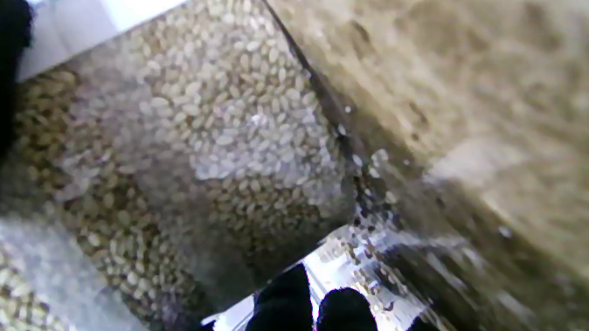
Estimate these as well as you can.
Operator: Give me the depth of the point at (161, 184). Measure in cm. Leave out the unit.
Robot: 8.4
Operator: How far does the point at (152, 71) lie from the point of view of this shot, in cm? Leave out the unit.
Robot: 8.0
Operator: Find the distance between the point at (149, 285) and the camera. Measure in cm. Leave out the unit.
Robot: 8.8
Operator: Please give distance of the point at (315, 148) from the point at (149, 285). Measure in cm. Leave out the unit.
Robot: 4.0
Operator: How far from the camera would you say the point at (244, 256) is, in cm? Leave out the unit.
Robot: 9.6
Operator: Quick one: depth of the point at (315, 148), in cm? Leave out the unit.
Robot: 9.1
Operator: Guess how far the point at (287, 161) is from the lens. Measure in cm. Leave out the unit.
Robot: 9.0
